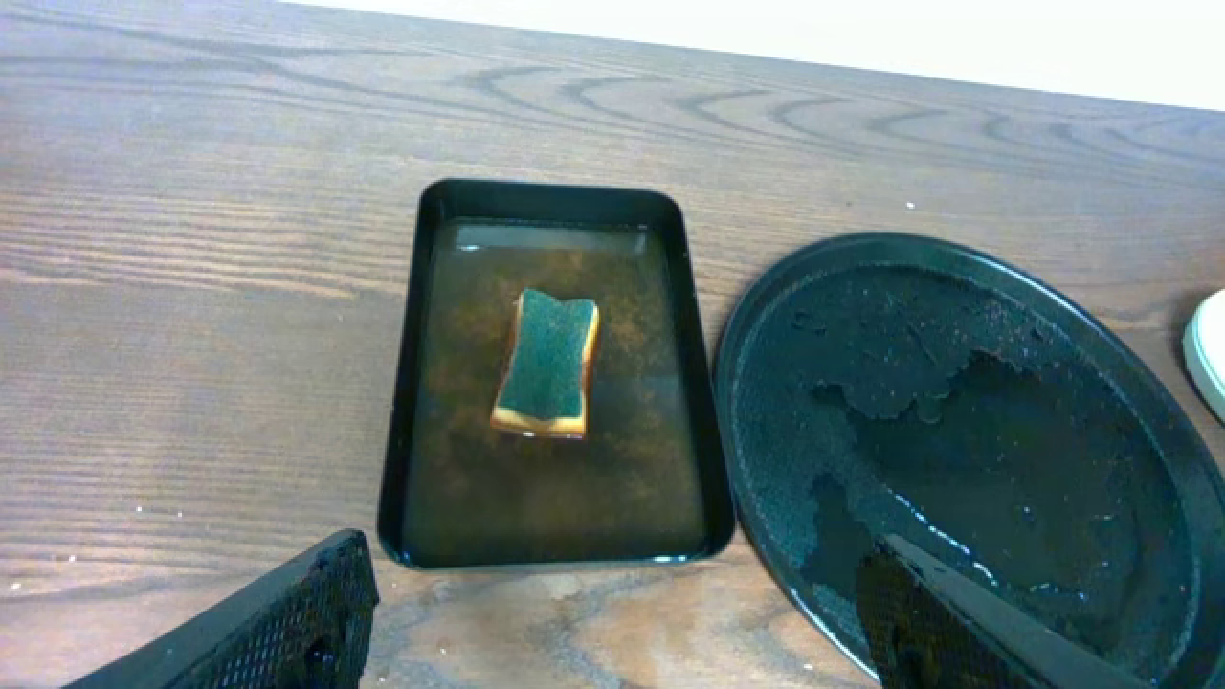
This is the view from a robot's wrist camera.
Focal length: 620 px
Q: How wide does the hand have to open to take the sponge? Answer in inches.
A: 2 inches
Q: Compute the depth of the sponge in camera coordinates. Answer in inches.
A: 15 inches
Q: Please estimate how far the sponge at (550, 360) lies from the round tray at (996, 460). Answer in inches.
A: 12 inches
